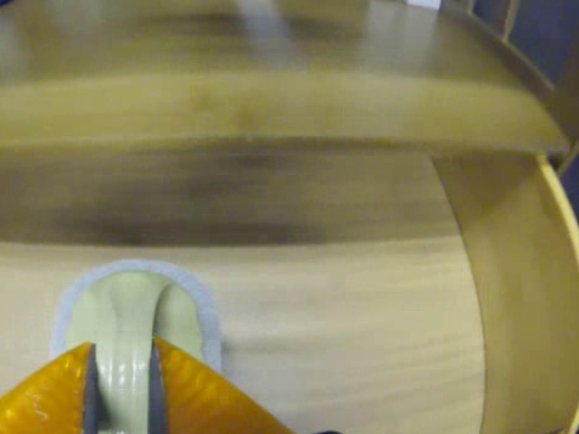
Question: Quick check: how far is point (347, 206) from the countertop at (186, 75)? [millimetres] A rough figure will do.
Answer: About 169 mm

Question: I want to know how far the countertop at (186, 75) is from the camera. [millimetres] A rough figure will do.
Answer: About 174 mm

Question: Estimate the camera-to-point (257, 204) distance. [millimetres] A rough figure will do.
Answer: About 283 mm

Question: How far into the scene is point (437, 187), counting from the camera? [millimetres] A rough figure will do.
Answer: About 333 mm

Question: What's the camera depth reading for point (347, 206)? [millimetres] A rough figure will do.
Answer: About 299 mm

